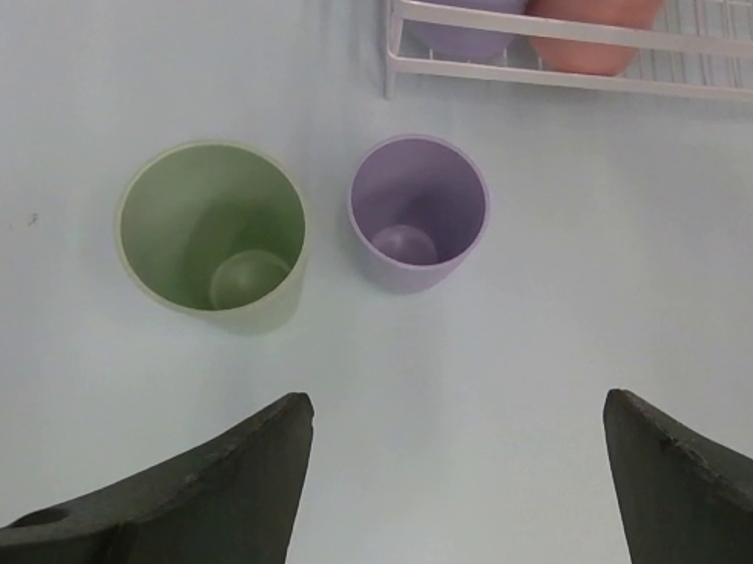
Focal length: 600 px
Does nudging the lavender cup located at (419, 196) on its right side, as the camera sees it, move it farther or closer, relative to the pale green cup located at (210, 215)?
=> closer
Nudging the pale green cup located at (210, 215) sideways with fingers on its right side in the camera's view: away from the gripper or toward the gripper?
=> away from the gripper
